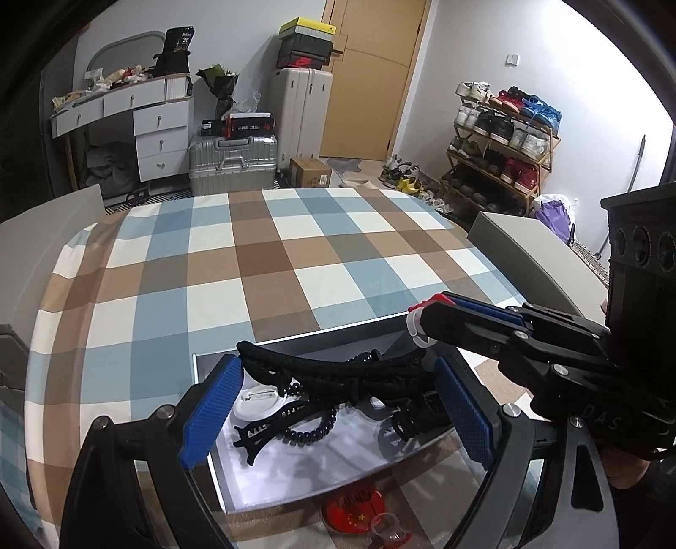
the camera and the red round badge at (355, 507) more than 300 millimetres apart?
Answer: No
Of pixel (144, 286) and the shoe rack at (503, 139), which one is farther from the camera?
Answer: The shoe rack at (503, 139)
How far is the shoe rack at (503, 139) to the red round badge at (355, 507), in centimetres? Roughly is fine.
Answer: About 158 centimetres
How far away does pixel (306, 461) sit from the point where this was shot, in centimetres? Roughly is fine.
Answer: About 16 centimetres
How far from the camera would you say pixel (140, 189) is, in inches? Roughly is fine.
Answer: About 46 inches
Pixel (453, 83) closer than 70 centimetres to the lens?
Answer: No
